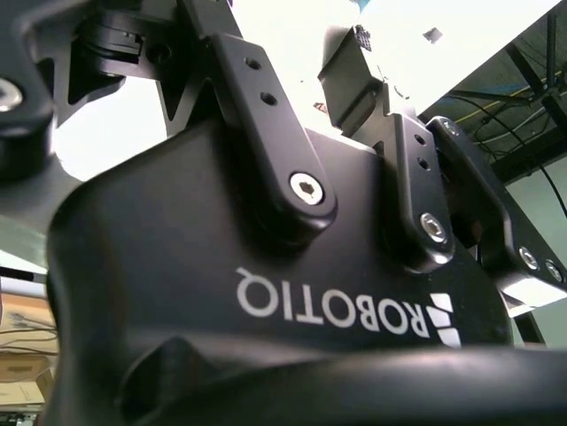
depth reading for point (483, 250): 0.11 metres.
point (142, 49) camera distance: 0.11 metres.
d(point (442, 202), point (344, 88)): 0.08 metres.
